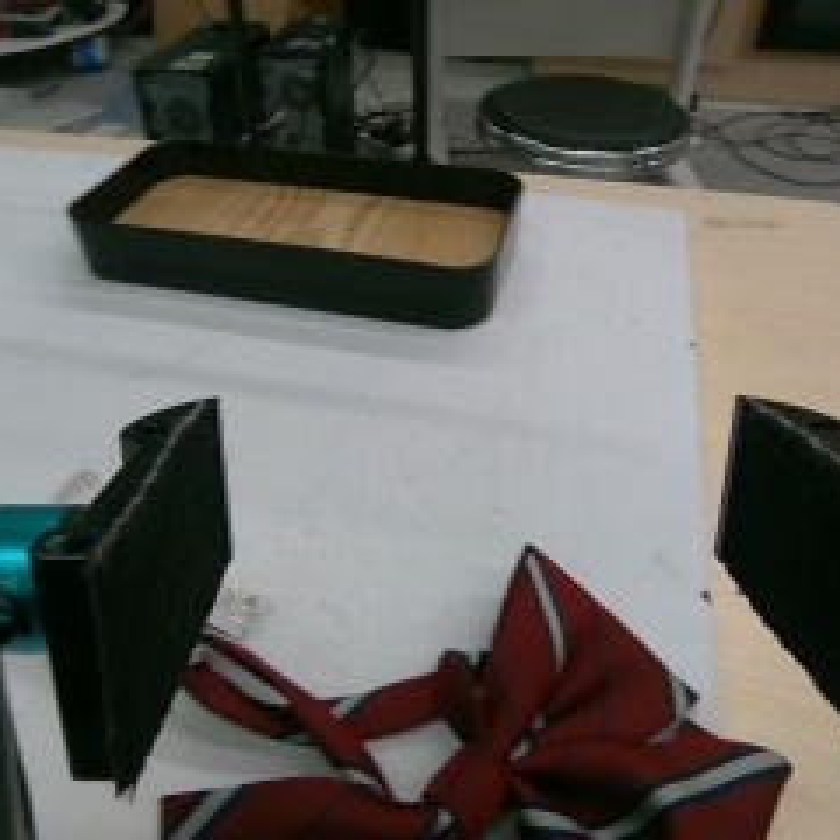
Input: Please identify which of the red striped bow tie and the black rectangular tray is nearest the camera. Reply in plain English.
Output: Of the black rectangular tray and the red striped bow tie, the one nearer the lens is the red striped bow tie.
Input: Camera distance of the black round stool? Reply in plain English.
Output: From the lens, the black round stool is about 1.077 metres away.
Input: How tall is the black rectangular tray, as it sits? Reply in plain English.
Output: The black rectangular tray stands 0.027 metres high.
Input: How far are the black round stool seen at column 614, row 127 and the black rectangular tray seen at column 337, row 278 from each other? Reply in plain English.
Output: Straight-line distance, the black round stool seen at column 614, row 127 to the black rectangular tray seen at column 337, row 278: 0.903 metres.
